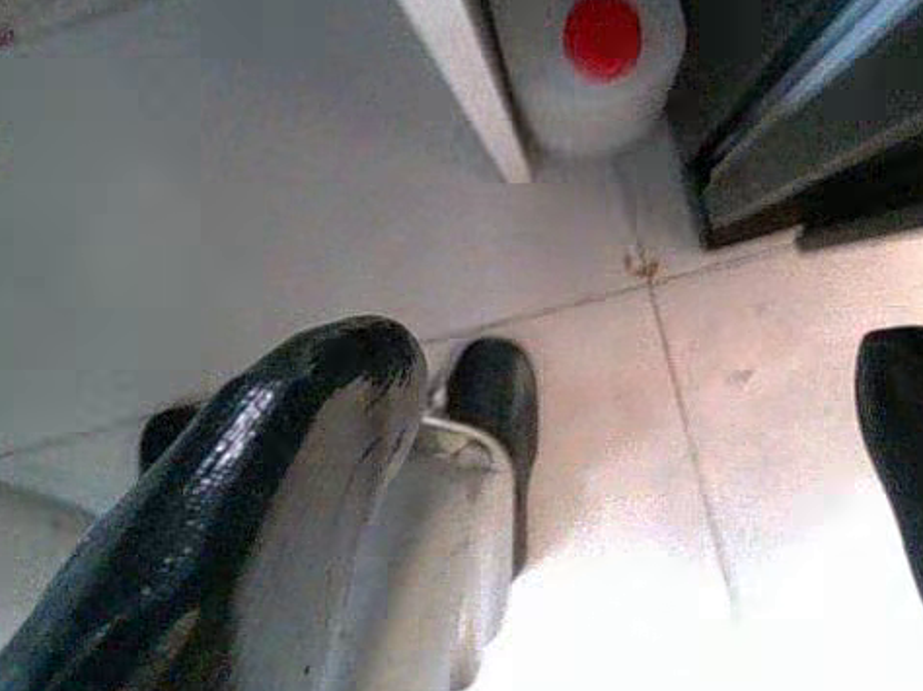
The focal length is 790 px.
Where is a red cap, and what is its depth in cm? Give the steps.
Location: (602, 34)
Edge pixels: (563, 37), (641, 37)
Size in the image = 641 - 563 = 78 px
True size ≈ 4.5 cm
Distance from the camera = focal length × true size / size in the image = 790 × 4.5 / 78 = 45.6 cm
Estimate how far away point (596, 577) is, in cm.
62.5
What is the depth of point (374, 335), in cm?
9.4
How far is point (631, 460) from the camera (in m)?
0.63
